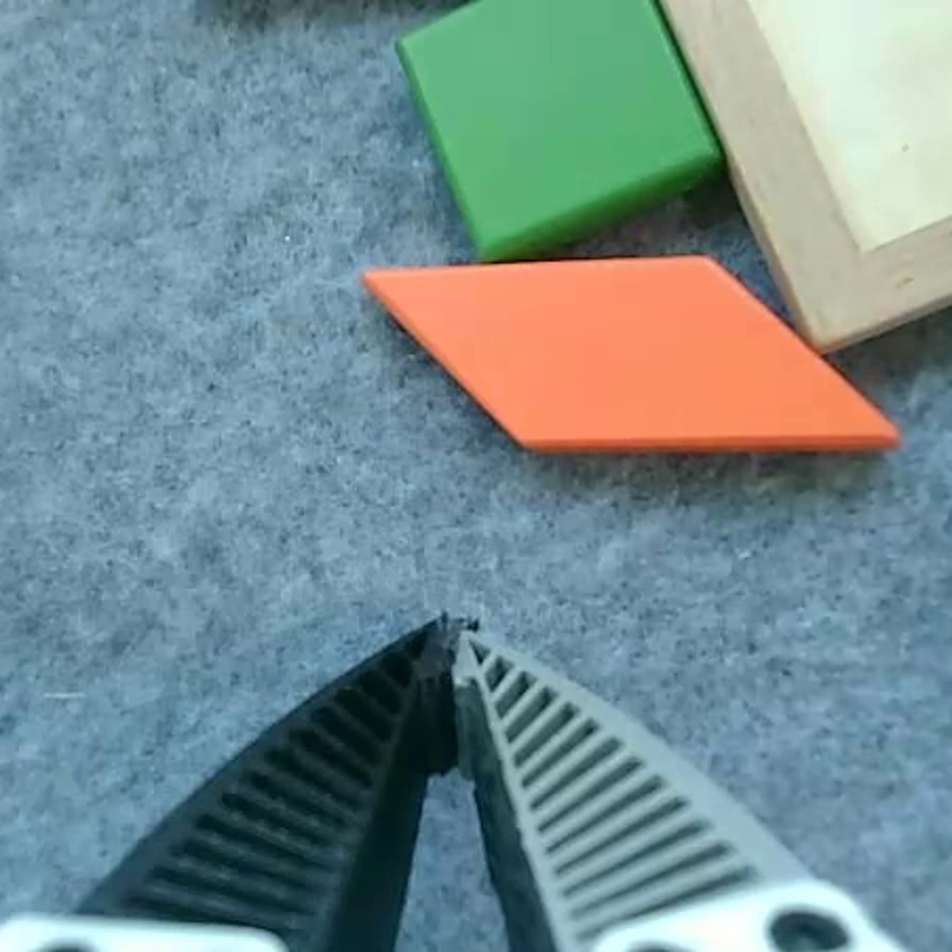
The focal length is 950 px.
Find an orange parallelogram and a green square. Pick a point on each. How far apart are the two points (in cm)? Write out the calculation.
Orange parallelogram: pixel (585, 353), depth ≈ 12.6 cm
Green square: pixel (562, 106), depth ≈ 12.8 cm
Offset across the image ≈ 3.3 cm
Depth offset = 12.8 - 12.6 = 0.2 cm
Total distance = √(offset across the image² + depth offset²) = √(3.3² + 0.2²) = 3.3 cm
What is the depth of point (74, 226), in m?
0.15
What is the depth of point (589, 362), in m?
0.13
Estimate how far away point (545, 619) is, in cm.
13.5
